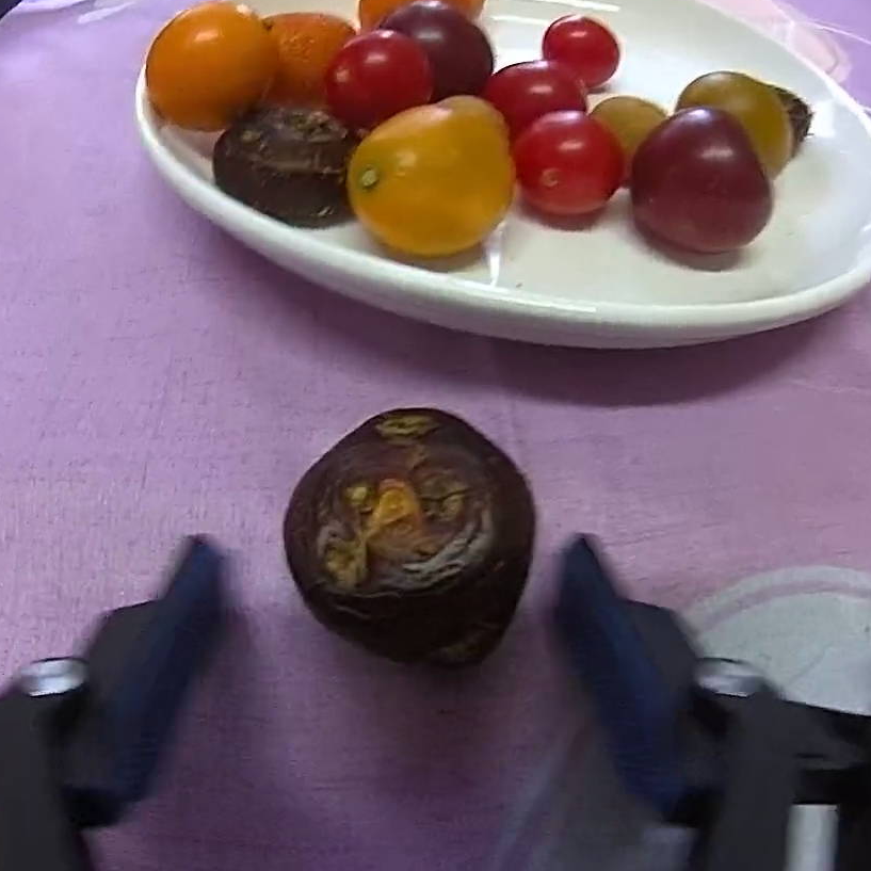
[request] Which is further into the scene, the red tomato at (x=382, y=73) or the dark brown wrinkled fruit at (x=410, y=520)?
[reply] red tomato
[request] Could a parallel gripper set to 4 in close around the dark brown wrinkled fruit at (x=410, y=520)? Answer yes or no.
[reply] Yes
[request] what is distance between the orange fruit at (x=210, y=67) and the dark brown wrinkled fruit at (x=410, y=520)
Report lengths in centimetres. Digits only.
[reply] 13.1
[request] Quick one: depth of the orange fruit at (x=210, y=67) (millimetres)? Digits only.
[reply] 158
